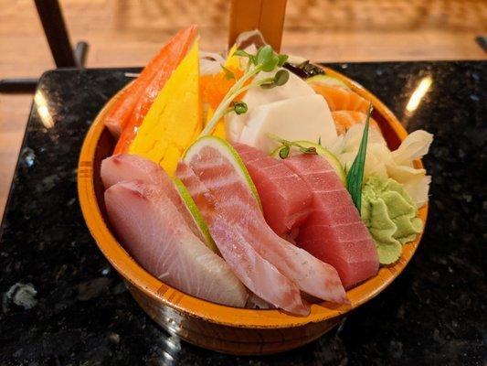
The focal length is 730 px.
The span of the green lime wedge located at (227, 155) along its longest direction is 46 millimeters.
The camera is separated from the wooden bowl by 343 millimeters.
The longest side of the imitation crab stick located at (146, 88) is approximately 87 millimeters.
